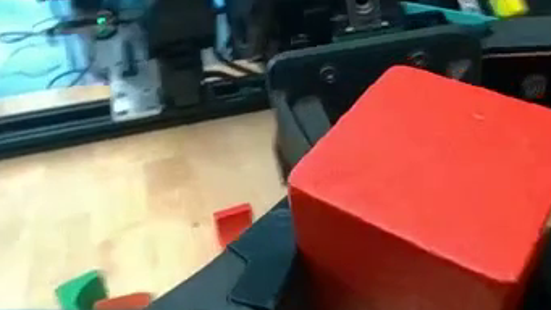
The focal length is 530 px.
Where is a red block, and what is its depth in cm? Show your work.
Pixel: (429, 183)
Edges: (290, 193), (525, 285)
Apparent span = √((525 - 290)² + (285 - 193)²) = 252 px
Real span ≈ 3.1 cm
Distance = focal length × real span / apparent span = 530 × 3.1 / 252 = 6.5 cm
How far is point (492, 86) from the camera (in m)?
0.184
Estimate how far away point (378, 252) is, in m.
0.067
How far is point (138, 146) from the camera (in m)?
0.574
